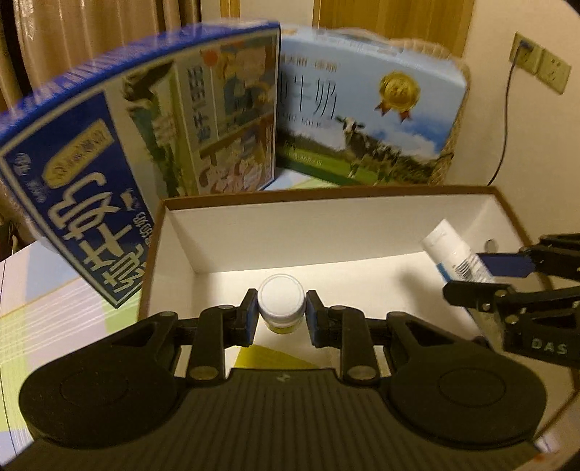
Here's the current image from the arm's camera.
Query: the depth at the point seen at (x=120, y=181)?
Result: 18.8 cm
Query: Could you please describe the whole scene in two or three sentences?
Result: A black gripper is holding a small, round white object above an open box with a pale interior and a few items inside. Behind the box stand decorated cartons, one dark blue with gold patterns and one light blue with a floral print. Another black robotic gripper on the right holds a whitish item near the box's edge.
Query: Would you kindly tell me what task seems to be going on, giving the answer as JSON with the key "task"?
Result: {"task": "moving small items into or out of an open box with two grippers"}
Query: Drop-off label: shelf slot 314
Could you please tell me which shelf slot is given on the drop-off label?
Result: Shelf slot 314
